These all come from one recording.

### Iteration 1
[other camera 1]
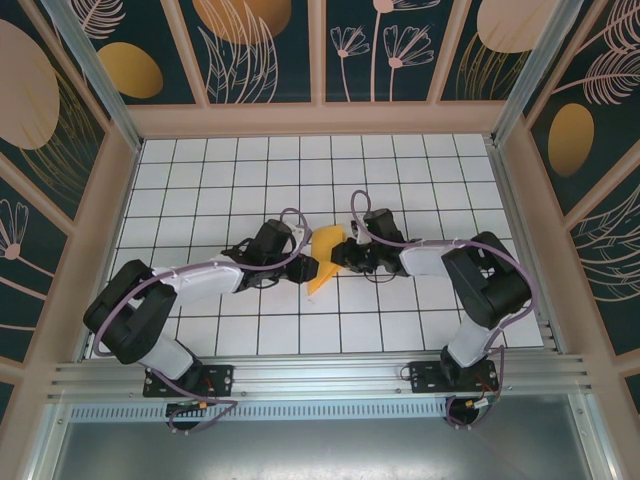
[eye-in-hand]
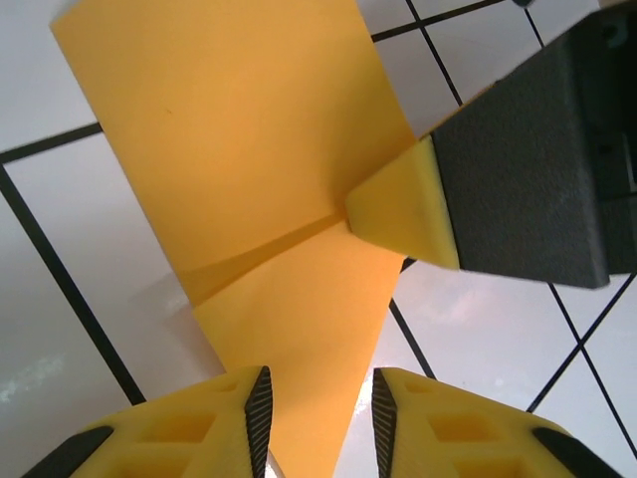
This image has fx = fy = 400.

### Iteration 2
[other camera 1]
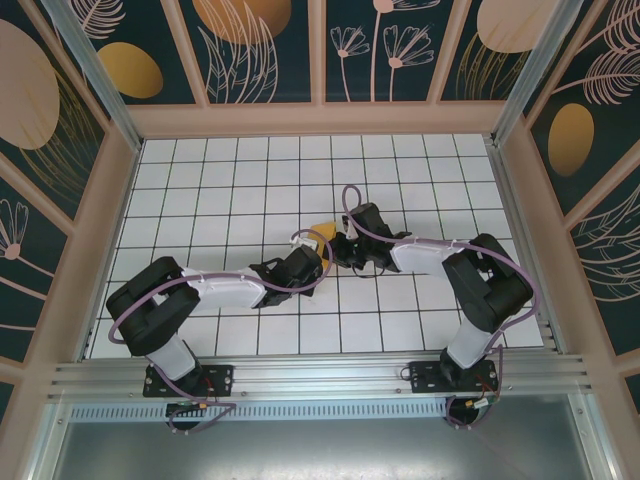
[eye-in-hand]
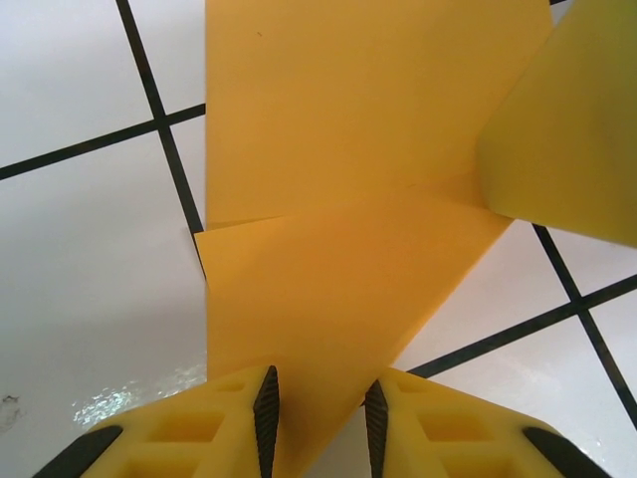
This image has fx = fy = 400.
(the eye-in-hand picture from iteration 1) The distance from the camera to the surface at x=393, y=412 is 7.5 centimeters.
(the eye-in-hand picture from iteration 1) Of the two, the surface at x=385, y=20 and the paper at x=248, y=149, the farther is the surface at x=385, y=20.
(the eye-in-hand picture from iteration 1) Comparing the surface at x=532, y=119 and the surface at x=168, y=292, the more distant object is the surface at x=168, y=292.
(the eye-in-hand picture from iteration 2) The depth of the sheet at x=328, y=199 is 12.1 centimeters.
